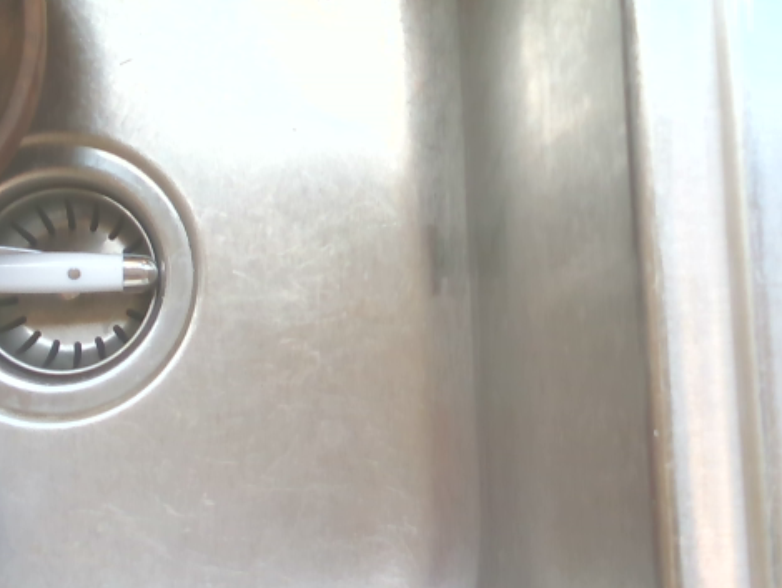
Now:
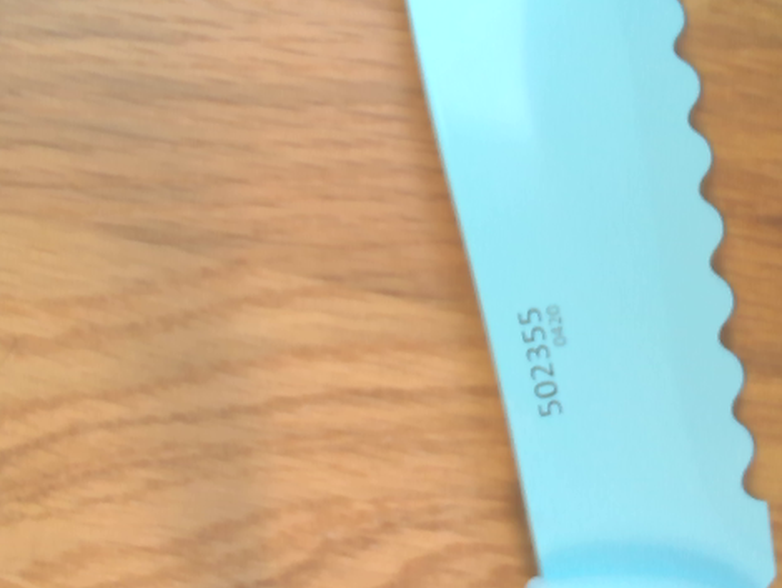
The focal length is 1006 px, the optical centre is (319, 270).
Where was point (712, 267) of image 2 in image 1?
out of view
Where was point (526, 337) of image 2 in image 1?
out of view
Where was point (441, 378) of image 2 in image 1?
out of view
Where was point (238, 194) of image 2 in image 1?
out of view
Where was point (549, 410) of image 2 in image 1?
out of view
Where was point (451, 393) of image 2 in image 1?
out of view
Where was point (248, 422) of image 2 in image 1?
out of view
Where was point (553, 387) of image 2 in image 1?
out of view
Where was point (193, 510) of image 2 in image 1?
out of view
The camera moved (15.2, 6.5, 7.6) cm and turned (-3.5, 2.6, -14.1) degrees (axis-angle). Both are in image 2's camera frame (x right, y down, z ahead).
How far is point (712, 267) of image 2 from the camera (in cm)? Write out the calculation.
Match in image 1: out of view, so can't triangulate
Estimated depth ≈ 15.5 cm
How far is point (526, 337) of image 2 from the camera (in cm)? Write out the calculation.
Match in image 1: out of view, so can't triangulate
Estimated depth ≈ 15.0 cm
